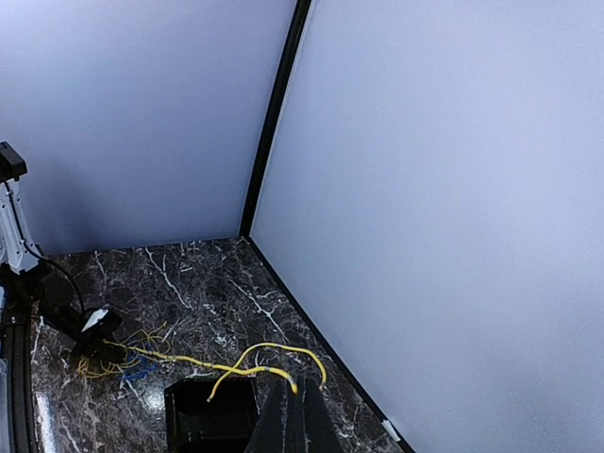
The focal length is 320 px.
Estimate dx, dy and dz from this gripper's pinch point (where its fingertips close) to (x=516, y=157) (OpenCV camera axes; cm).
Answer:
(35.1, -16.2, 32.4)

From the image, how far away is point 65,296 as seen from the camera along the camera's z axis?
1.541 feet

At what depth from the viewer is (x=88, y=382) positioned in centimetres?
52.1

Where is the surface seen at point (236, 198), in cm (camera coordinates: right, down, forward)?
(-19.6, -9.8, 110.0)

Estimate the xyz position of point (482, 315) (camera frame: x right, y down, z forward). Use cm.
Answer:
(32.9, 15.4, 48.2)

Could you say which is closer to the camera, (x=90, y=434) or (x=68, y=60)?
(x=90, y=434)

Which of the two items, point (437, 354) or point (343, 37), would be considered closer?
point (437, 354)

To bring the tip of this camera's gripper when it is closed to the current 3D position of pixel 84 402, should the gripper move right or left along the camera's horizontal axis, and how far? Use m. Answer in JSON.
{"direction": "left", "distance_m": 0.413}

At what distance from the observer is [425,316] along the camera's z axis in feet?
1.920

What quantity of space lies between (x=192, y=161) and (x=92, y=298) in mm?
490

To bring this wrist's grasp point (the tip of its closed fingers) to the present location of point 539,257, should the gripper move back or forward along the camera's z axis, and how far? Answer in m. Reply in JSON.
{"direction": "forward", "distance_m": 0.304}

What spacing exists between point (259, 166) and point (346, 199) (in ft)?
1.335

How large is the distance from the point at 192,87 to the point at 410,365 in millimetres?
873

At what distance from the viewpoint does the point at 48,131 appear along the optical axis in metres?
0.637

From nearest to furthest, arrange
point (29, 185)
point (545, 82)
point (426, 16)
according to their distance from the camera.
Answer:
1. point (545, 82)
2. point (426, 16)
3. point (29, 185)

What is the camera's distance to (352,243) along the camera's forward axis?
2.449 ft

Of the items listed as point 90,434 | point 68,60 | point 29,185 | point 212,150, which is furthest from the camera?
point 212,150

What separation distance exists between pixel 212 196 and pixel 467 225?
78.5 centimetres

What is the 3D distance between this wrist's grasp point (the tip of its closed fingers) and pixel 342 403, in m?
0.680

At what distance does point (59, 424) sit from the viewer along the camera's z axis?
422mm

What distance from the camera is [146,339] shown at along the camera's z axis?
2.189 ft

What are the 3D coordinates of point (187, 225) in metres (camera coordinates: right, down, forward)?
(-0.354, -0.007, 1.044)

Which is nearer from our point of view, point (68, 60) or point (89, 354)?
point (89, 354)

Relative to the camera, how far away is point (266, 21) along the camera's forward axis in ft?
2.588

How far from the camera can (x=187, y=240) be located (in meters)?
1.077

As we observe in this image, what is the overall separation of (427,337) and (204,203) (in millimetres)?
778

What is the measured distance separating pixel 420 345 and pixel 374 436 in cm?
23.7
